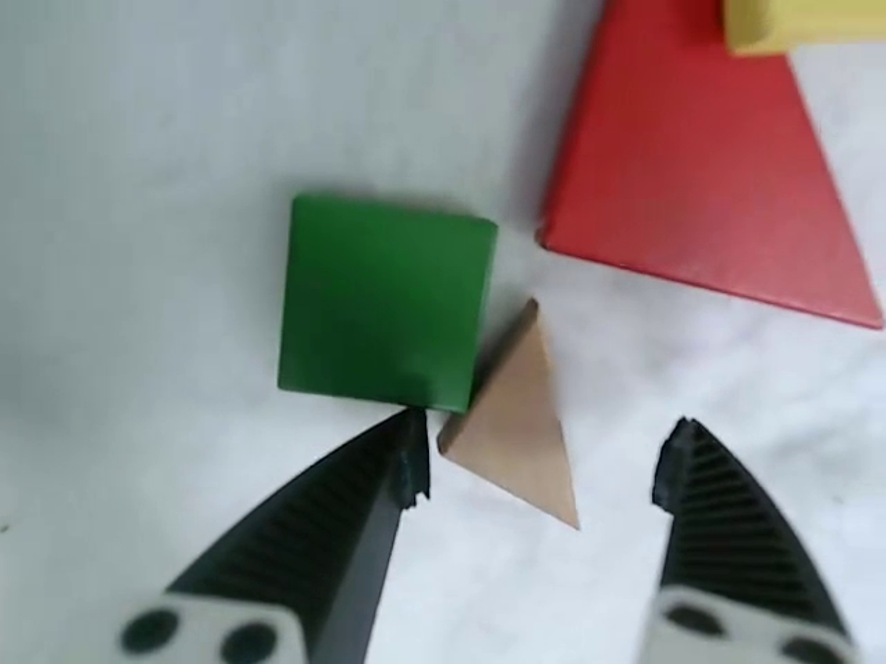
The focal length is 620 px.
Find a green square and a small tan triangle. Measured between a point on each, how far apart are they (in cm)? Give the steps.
Green square: pixel (384, 300), depth ≈ 10.6 cm
Small tan triangle: pixel (517, 421), depth ≈ 11.9 cm
Offset in the image plane ≈ 3.3 cm
Depth offset = 11.9 - 10.6 = 1.3 cm
Total distance = √(offset in the image plane² + depth offset²) = √(3.3² + 1.3²) = 3.5 cm
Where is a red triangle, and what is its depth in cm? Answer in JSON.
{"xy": [698, 180], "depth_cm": 10.4}
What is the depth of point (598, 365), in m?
0.124
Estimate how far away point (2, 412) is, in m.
0.119
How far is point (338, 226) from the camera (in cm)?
10.2
